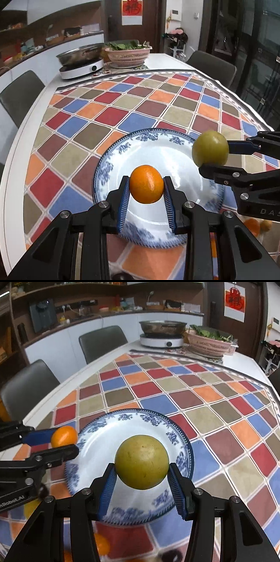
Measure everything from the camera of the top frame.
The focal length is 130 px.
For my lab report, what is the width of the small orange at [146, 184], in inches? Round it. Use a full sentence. The small orange at [146, 184] measures 1 inch across.
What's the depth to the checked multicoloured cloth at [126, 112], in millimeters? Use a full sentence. From the viewpoint of this photo, the checked multicoloured cloth at [126, 112] is 335 millimeters away.
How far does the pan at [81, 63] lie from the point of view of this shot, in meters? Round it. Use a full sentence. The pan at [81, 63] has a depth from the camera of 0.49 meters.
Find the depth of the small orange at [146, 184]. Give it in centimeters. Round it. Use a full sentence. From the lens, the small orange at [146, 184] is about 10 centimeters away.
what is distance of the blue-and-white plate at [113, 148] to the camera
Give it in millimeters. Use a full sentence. The camera is separated from the blue-and-white plate at [113, 148] by 240 millimeters.
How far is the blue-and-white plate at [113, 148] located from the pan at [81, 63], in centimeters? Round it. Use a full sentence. The distance from the blue-and-white plate at [113, 148] to the pan at [81, 63] is 54 centimeters.
